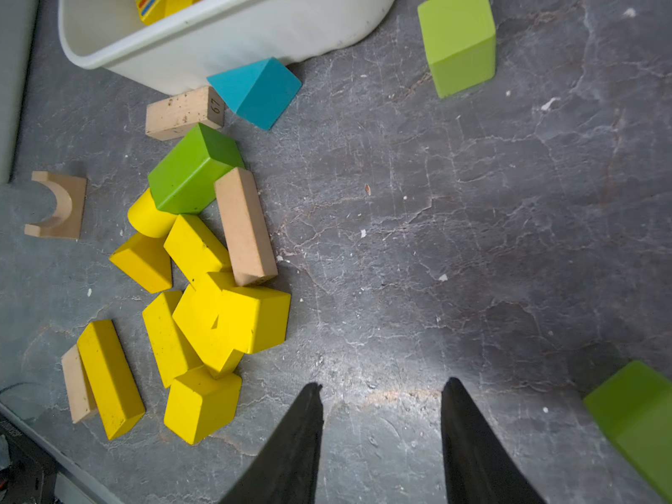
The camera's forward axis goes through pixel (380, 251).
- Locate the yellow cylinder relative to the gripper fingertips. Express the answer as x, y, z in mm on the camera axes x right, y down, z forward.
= -169, -66, 114
